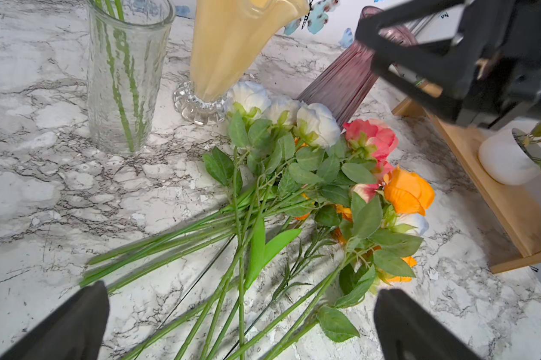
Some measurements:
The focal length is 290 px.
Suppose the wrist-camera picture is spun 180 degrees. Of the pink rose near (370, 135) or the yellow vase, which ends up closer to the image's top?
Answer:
The pink rose
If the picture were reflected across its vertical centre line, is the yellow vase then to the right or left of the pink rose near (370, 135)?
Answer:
Right
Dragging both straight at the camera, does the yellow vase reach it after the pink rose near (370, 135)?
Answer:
No
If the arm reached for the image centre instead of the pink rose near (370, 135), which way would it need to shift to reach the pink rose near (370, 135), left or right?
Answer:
Right
